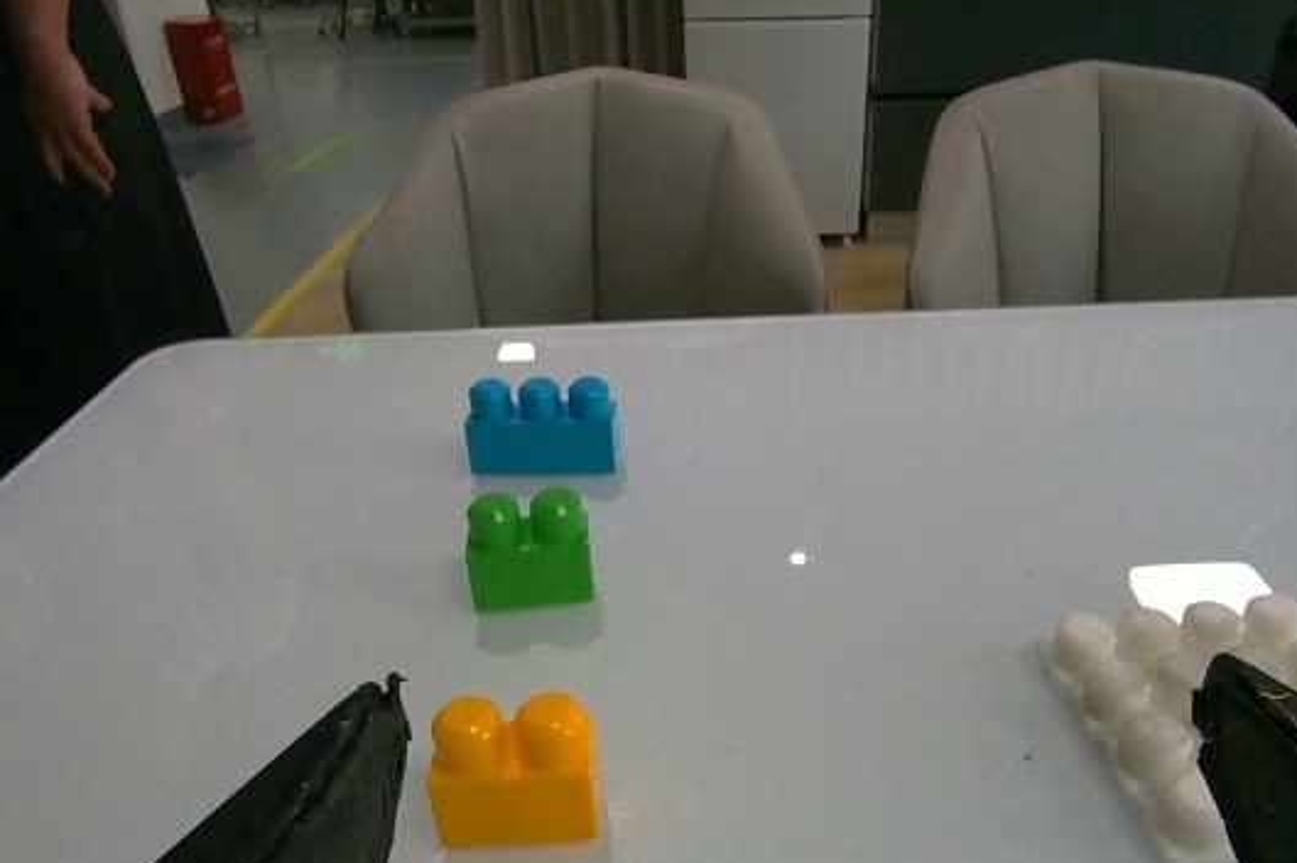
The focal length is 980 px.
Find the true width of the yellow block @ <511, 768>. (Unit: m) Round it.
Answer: Close to 0.06 meters.
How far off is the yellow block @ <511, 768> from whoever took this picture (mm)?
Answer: The camera is 368 millimeters from the yellow block @ <511, 768>.
